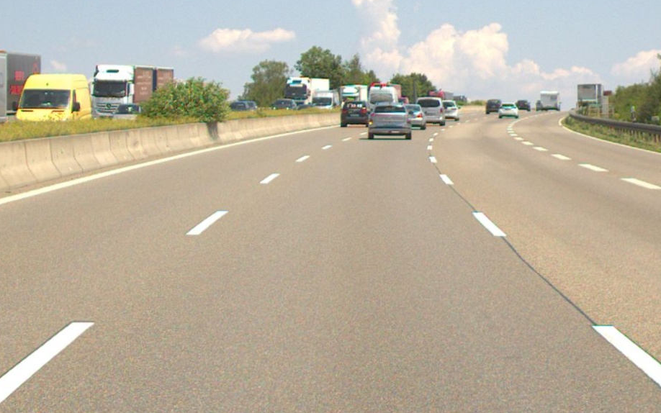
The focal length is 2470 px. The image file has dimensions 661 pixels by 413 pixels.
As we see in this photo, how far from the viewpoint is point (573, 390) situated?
13.4 m

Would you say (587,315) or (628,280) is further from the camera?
(628,280)

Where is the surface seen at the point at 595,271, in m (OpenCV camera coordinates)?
(2.48, 0.60, 23.09)

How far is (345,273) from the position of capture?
22.4m

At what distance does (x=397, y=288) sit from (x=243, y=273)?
2333mm

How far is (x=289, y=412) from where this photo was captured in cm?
1229

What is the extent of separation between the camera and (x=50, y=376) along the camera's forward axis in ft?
45.3

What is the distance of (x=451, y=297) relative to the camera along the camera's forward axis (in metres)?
19.5

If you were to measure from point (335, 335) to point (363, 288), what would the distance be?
396 cm

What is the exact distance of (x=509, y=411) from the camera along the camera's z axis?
1240 centimetres

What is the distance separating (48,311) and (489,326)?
11.0 feet

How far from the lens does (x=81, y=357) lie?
1492cm

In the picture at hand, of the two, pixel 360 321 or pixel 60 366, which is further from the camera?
pixel 360 321

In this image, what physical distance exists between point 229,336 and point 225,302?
271cm

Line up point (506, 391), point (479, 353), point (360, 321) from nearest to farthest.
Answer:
point (506, 391)
point (479, 353)
point (360, 321)

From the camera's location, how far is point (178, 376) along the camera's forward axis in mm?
14002

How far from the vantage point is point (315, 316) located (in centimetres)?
1776

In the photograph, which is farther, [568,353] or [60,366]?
[568,353]

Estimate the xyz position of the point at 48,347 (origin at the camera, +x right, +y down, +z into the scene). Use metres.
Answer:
(-1.76, 0.88, 15.50)

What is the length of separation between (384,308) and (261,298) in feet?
3.86

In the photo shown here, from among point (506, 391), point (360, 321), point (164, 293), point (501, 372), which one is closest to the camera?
point (506, 391)

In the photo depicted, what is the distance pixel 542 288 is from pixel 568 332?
407 cm

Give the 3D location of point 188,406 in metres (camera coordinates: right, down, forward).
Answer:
(-0.72, 1.01, 12.58)
